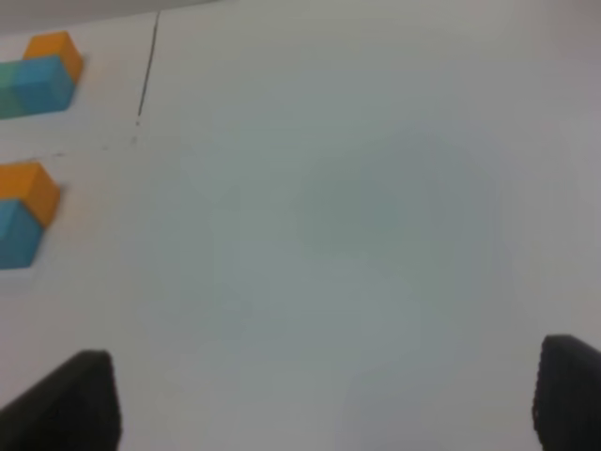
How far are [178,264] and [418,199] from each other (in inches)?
7.02

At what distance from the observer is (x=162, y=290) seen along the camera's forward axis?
0.393m

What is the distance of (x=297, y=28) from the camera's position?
1.837ft

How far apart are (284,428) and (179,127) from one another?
0.926ft

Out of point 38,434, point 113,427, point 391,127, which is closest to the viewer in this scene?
point 38,434

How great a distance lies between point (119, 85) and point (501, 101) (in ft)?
1.135

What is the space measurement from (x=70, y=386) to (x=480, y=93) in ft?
1.435

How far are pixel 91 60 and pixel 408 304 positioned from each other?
16.29 inches

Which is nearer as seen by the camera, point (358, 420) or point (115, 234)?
point (358, 420)

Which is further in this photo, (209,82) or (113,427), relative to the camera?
(209,82)

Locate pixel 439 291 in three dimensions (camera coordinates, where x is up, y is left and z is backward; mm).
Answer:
(-40, -90, -362)

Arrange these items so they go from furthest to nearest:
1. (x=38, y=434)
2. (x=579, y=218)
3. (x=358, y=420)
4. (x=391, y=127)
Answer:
(x=391, y=127) → (x=579, y=218) → (x=358, y=420) → (x=38, y=434)

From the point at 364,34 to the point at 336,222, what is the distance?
225mm

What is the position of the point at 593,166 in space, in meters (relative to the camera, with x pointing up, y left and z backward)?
(0.044, -0.210, -0.407)

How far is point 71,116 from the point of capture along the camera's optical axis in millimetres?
522

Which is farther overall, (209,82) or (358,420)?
(209,82)

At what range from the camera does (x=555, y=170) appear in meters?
0.409

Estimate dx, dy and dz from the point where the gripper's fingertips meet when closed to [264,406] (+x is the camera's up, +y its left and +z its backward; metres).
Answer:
(-0.073, 0.025, -0.212)

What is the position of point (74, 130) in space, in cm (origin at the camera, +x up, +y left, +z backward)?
(8.8, 20.0, -51.0)

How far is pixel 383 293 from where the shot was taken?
36.6 cm

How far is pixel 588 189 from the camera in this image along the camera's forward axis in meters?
0.395

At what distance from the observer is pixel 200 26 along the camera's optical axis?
587mm

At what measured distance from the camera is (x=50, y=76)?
49.5 centimetres

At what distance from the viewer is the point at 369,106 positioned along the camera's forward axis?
1.563 feet

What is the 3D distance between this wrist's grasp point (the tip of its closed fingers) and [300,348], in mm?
235

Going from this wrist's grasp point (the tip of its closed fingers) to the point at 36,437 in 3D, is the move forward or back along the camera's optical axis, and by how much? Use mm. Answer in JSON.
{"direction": "back", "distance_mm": 33}

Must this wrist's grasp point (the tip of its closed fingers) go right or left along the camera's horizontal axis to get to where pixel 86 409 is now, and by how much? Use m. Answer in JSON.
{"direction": "left", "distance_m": 0.043}
